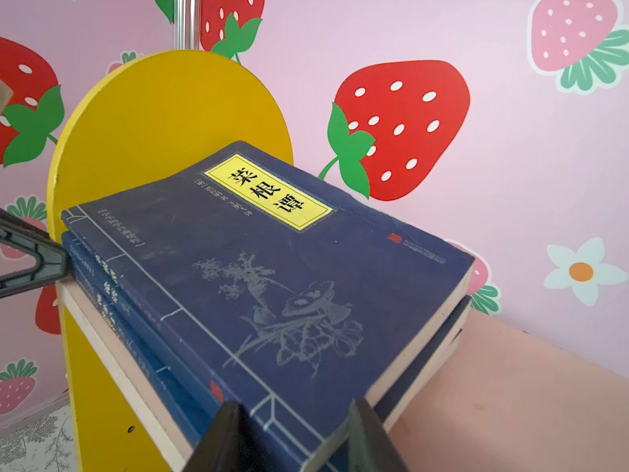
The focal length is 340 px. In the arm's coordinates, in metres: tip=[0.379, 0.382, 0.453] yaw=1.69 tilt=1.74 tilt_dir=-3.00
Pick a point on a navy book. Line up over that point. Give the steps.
Navy book: at (297, 294)
Going straight down, the gripper lands at: (289, 422)
Offset right in the picture ≈ 0.001 m
Offset up in the picture ≈ 0.047 m
Picture right, in the arm's axes = (cos(yaw), sin(yaw)) = (cos(1.69), sin(1.69)) = (-0.119, 0.993)
Picture up, in the arm's axes = (-sin(yaw), cos(yaw)) = (-0.993, -0.119)
Move = offset right × picture right + offset up × picture up = 0.001 × (-0.119, 0.993) + 0.047 × (-0.993, -0.119) = (-0.047, -0.005) m
Goal = tip + move = (0.379, 0.382) + (-0.047, -0.005) = (0.332, 0.377) m
Length of the move = √((-0.047)² + (-0.005)²) = 0.047 m
Lined up already (within 0.02 m)? 0.047 ≥ 0.02, so no
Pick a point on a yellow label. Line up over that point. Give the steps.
Yellow label: at (260, 188)
Going straight down, the gripper lands at: (289, 422)
Offset right in the picture ≈ -0.023 m
Offset up in the picture ≈ 0.129 m
Picture right, in the arm's axes = (cos(yaw), sin(yaw)) = (cos(1.69), sin(1.69)) = (-0.119, 0.993)
Picture up, in the arm's axes = (-sin(yaw), cos(yaw)) = (-0.993, -0.119)
Move = offset right × picture right + offset up × picture up = -0.023 × (-0.119, 0.993) + 0.129 × (-0.993, -0.119) = (-0.125, -0.038) m
Goal = tip + move = (0.379, 0.382) + (-0.125, -0.038) = (0.254, 0.344) m
Length of the move = √((-0.125)² + (-0.038)²) = 0.131 m
Lined up already (within 0.02 m)? 0.131 ≥ 0.02, so no
